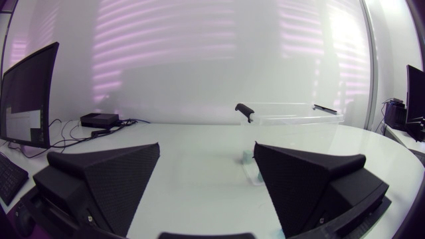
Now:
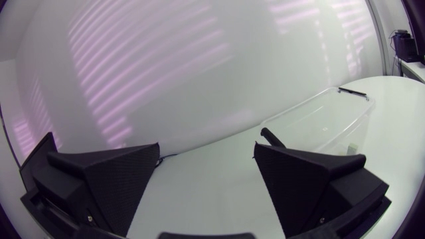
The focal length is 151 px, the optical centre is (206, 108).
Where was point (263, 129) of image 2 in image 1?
[239, 104]
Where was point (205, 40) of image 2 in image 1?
[218, 35]
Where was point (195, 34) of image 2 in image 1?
[212, 27]
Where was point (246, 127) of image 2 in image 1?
[223, 122]
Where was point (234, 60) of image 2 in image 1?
[234, 61]
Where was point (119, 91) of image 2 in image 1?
[127, 47]
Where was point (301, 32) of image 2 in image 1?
[301, 63]
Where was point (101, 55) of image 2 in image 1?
[127, 10]
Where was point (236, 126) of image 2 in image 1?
[213, 118]
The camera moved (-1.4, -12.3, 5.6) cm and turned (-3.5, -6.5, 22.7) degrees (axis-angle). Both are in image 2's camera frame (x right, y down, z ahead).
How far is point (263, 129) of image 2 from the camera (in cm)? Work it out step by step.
Same point in image 1: (239, 104)
Lens distortion: small
Without the rotation = (239, 104) rotated by (3.5, 6.5, -22.7) degrees = (251, 78)
Shift in y = 78 - 129 = -51 px
Pixels from centre = 78 - 108 = -30 px
Depth = (focal length × move down - pixels from centre × move ahead) / shift = (151 × (-12.3) - (-30) × 5.6) / (-51) = (-1857.3 - (-168)) / (-51) = -1689.3 / (-51) = 33.1 cm
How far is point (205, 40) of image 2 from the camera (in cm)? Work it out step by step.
Same point in image 1: (218, 35)
Lens distortion: too large to triangulate
Depth ≈ 64.4 cm
